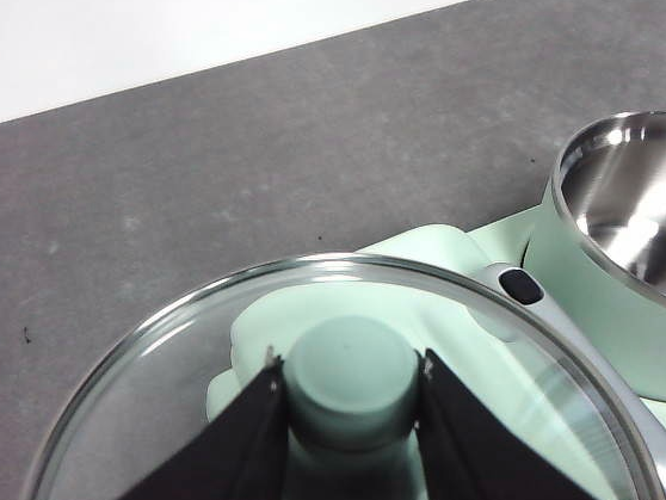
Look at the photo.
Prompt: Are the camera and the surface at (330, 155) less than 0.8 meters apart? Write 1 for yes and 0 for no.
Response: 1

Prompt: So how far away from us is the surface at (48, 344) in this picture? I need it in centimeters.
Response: 40

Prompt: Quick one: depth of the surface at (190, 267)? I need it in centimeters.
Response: 45

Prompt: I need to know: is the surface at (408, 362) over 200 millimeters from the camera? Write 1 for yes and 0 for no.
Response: 0

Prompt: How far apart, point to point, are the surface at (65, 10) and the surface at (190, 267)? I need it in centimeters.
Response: 28

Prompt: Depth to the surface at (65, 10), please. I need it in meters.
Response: 0.52

